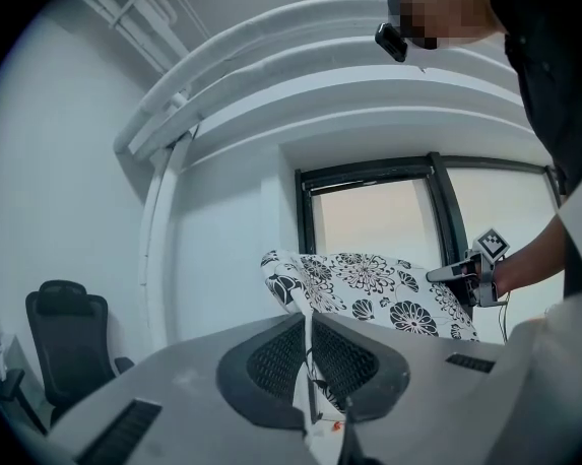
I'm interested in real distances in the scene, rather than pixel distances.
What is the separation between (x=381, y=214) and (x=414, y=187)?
0.269 m

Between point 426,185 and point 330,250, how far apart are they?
697 millimetres

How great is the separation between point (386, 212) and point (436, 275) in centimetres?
61.3

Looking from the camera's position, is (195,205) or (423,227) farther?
(195,205)

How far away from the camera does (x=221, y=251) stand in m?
0.748

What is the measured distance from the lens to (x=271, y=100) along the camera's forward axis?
672 mm

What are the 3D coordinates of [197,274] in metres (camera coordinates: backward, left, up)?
(-0.796, 0.538, -0.236)

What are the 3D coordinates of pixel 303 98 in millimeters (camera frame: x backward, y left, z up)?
(-644, -50, 684)

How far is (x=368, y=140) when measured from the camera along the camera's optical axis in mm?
692

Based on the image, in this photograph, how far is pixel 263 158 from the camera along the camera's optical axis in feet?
2.479

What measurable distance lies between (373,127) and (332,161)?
303 mm

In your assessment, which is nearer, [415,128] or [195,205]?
[415,128]

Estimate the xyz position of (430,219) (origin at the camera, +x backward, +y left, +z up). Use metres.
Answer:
(-0.664, -0.772, 0.079)

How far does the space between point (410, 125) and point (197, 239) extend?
4.350 ft

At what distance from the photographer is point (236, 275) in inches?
26.75

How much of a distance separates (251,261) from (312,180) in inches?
23.64

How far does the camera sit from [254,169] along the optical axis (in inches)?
29.99

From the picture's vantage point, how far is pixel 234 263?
0.697m

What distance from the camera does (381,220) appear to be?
2.561ft

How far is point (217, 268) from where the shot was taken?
2.405ft
